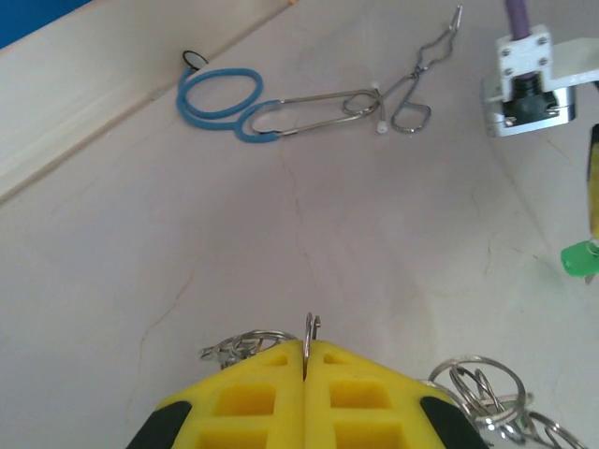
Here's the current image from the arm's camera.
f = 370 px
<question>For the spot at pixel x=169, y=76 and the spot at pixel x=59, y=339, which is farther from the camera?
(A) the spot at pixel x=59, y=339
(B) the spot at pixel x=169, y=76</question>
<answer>B</answer>
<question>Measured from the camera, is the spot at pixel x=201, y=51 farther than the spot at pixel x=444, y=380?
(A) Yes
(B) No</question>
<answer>A</answer>
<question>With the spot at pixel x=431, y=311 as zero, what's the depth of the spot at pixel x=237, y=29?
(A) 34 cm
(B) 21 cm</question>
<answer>A</answer>
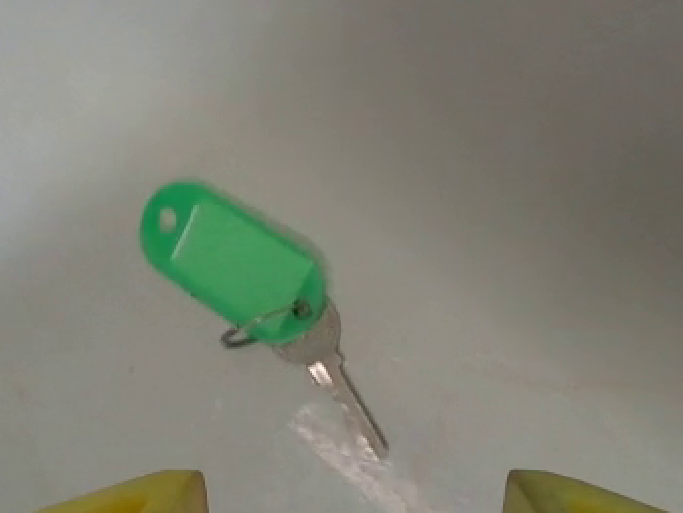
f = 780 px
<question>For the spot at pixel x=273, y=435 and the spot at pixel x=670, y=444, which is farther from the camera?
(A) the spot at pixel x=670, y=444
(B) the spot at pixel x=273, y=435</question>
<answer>B</answer>
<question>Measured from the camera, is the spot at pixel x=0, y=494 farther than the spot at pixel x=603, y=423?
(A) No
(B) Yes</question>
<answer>B</answer>
